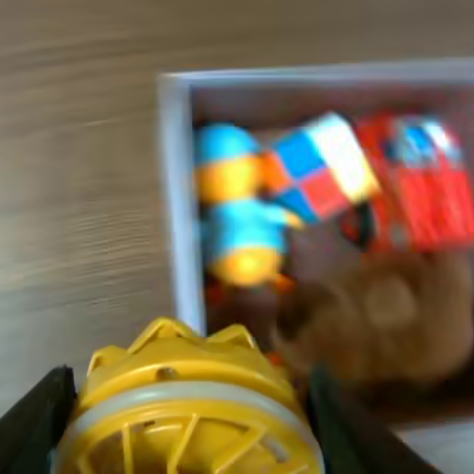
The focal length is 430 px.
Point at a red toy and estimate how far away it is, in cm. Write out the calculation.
Position in the image: (419, 216)
Opposite edges: (410, 115), (410, 248)
Apparent span = 248 - 115 = 133 px
Physical span ≈ 8.6 cm
Depth = focal length × physical span / apparent span = 430 × 8.6 / 133 = 27.8 cm
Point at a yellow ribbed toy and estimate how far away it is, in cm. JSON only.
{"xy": [187, 408], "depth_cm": 7.5}
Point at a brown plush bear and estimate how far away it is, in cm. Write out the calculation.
Position in the image: (378, 321)
Opposite edges: (278, 319), (472, 319)
Apparent span = 472 - 278 = 194 px
Physical span ≈ 11.8 cm
Depth = focal length × physical span / apparent span = 430 × 11.8 / 194 = 26.2 cm
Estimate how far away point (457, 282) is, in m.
0.262
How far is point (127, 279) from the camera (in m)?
0.290
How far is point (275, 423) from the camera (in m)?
0.078
